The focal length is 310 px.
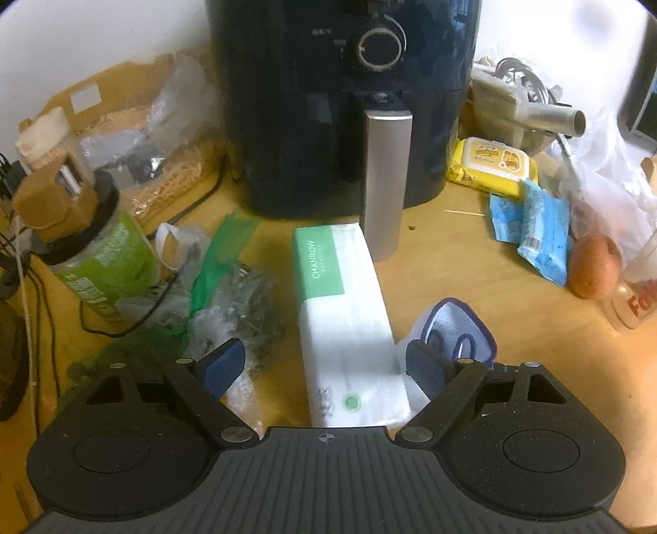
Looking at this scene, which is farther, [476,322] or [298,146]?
[298,146]

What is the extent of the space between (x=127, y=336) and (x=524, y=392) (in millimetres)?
262

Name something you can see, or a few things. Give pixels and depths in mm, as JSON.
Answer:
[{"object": "round wooden table", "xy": [472, 263], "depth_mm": 295}, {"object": "dark air fryer", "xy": [329, 103], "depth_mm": 198}]

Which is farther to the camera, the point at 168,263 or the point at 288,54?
the point at 168,263

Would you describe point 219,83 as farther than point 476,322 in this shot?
Yes

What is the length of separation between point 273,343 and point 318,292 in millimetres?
92

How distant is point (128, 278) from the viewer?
0.754ft

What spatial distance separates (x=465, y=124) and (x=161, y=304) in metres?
0.457

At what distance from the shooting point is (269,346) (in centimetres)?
23.9

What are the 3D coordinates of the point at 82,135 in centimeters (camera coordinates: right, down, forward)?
(-41.8, -23.7, 35.7)

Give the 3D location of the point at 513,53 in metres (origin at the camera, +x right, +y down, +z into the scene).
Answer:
(0.340, -0.398, 0.363)

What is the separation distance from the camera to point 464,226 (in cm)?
32.4

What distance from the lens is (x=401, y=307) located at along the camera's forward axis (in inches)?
10.54

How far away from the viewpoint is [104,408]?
5.9 centimetres

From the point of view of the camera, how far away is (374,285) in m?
0.179

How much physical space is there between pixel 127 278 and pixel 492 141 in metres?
0.471

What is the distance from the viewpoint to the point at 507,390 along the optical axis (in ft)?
0.255

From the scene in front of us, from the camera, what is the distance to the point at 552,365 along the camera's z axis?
0.228 meters
